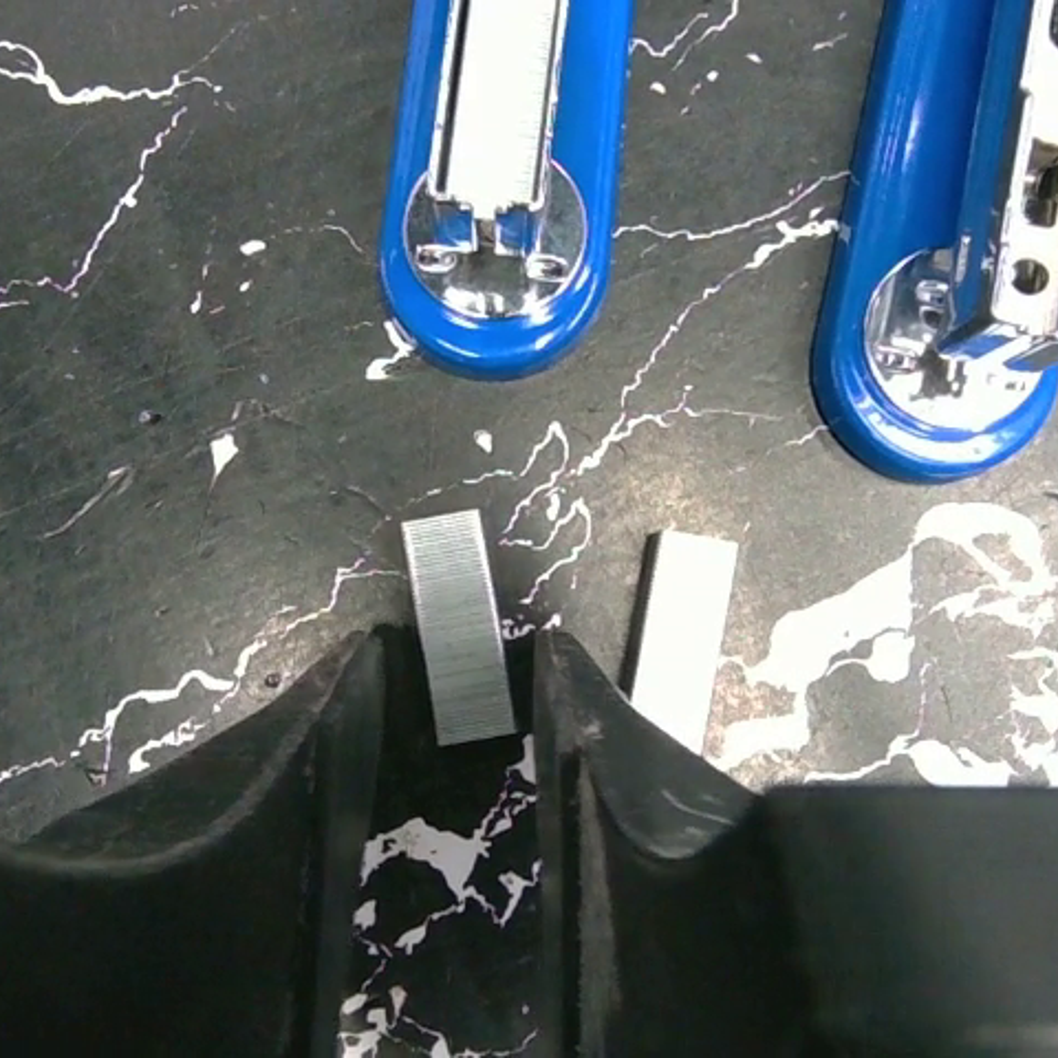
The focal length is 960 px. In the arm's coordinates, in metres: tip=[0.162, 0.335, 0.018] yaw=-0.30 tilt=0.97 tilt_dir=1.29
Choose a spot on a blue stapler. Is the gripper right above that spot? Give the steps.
Blue stapler: at (970, 287)
Where the gripper would land: (451, 651)
Gap right in the picture ≈ 0.072 m
Gap up in the picture ≈ 0.047 m
Picture right, in the arm's axes = (cos(yaw), sin(yaw)) = (cos(-0.30), sin(-0.30)) = (0.955, -0.296)
Picture up, in the arm's axes = (-sin(yaw), cos(yaw)) = (0.296, 0.955)
Move = gap right * picture right + gap up * picture up = 0.072 * (0.955, -0.296) + 0.047 * (0.296, 0.955) = (0.083, 0.024) m
Target = tip + move = (0.162, 0.335) + (0.083, 0.024) = (0.245, 0.359) m
Distance to move = sqrt(0.083^2 + 0.024^2) = 0.086 m
Lined up (within 0.02 m)? 0.086 >= 0.02, so no
